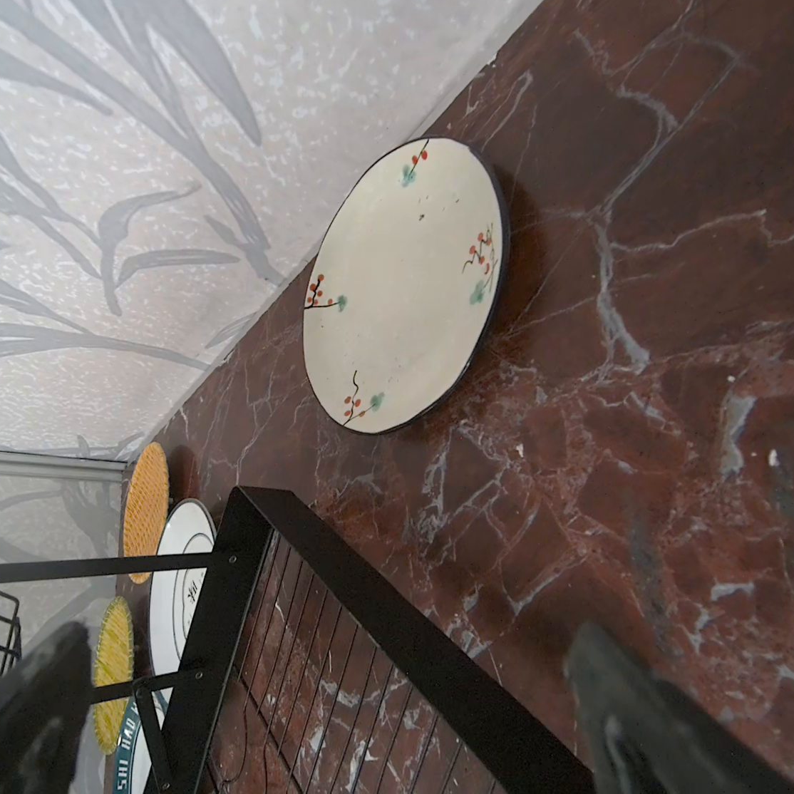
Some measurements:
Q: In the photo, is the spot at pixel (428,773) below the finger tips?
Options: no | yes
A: yes
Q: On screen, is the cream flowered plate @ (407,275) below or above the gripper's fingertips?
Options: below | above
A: above
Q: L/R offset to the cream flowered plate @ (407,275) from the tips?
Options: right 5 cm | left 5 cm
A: right 5 cm
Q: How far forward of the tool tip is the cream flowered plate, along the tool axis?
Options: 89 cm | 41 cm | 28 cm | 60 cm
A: 28 cm
